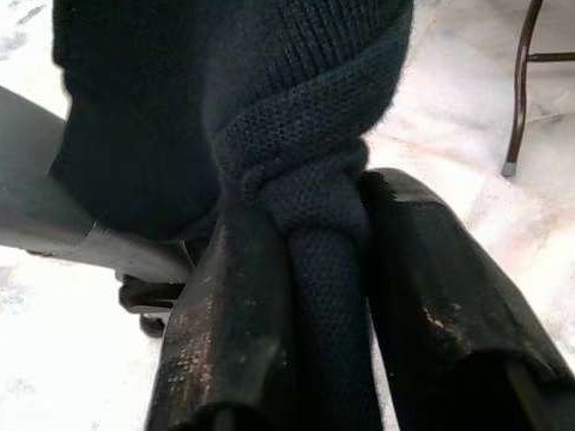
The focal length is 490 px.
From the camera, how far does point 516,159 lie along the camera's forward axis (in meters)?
0.935

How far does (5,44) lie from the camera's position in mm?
1012

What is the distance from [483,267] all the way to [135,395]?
0.786m

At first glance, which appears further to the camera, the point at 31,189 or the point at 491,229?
the point at 491,229

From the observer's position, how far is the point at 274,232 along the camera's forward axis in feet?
0.233

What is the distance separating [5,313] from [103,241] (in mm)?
624

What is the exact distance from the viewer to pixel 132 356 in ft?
2.549

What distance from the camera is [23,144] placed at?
0.261 m

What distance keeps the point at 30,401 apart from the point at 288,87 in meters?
0.848

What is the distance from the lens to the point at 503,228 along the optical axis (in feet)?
2.945

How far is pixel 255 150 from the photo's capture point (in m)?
0.073

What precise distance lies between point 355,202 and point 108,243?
28.8 centimetres

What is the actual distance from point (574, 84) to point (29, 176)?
1.116 metres

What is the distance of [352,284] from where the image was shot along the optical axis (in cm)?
6.8

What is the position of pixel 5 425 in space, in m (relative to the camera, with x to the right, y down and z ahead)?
(-0.439, 0.327, 0.731)

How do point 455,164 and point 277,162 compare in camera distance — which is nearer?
point 277,162

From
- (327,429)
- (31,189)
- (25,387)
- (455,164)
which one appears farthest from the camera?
(455,164)

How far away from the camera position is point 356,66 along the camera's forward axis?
70 mm

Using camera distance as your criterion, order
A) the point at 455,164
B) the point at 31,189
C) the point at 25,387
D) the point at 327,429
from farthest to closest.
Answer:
the point at 455,164 > the point at 25,387 > the point at 31,189 > the point at 327,429

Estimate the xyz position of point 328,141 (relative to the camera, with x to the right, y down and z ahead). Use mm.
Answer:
(6, -11, 73)

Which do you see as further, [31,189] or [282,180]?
[31,189]

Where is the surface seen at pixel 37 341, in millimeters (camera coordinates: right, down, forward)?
(-415, 210, 789)

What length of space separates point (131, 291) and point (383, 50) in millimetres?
423
